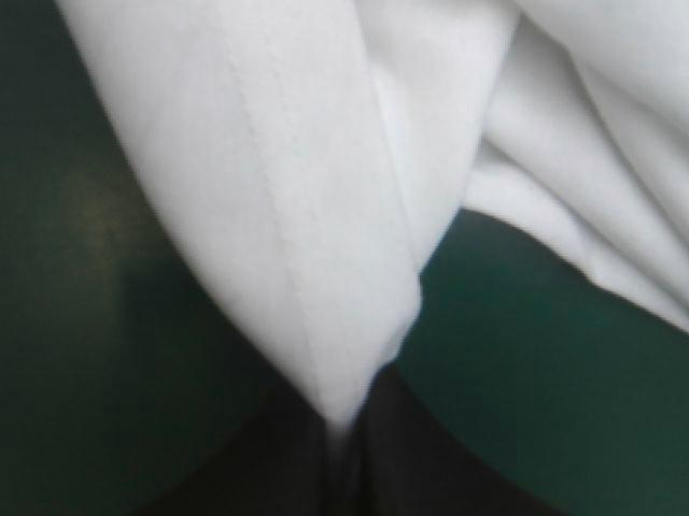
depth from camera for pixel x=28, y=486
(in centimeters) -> 12 cm, roughly.
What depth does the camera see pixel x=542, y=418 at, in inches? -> I'd say 5 in.
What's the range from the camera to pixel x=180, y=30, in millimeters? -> It's 74 mm away.
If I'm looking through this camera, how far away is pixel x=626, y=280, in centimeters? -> Depth: 11 cm.
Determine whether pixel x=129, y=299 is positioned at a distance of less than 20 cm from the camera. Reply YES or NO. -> YES.
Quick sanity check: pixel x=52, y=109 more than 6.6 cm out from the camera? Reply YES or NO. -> YES.
